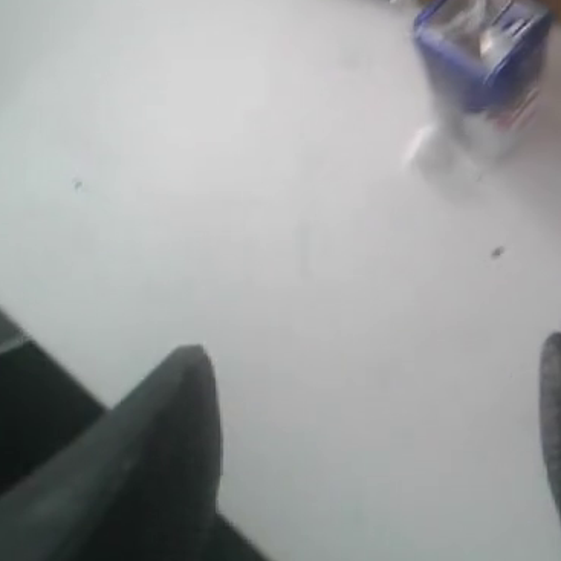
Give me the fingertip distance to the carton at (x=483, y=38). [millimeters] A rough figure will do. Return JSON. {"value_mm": 219}
